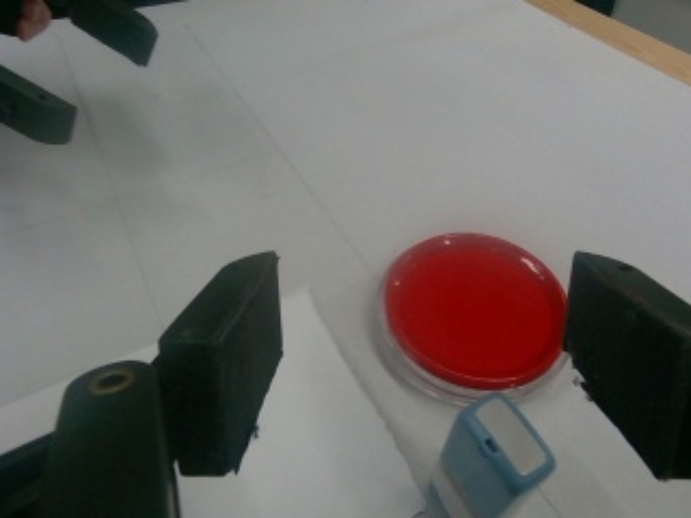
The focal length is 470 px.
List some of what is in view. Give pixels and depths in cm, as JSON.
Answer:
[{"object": "small blue-grey block", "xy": [491, 454], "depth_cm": 10.5}]

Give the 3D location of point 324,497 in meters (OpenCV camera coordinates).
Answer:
(-0.006, 0.079, 0.156)

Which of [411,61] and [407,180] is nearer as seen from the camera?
[407,180]

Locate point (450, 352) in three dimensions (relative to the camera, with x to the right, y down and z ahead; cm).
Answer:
(4.0, 3.6, 17.6)

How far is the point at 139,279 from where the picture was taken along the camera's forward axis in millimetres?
221

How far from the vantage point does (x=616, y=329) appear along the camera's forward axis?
0.266 ft

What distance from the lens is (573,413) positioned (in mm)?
171

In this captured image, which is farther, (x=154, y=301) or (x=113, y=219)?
(x=113, y=219)

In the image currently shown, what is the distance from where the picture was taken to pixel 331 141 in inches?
11.36

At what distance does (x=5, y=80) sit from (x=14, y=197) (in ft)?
0.29

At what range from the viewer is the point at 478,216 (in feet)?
0.80

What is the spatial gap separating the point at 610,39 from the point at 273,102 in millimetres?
324

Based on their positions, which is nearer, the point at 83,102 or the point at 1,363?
the point at 1,363

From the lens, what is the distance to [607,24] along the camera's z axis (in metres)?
0.44

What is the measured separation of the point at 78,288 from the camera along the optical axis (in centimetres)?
21.8

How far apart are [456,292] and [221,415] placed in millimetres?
140

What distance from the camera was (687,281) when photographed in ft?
0.69

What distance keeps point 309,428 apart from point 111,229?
0.15 metres
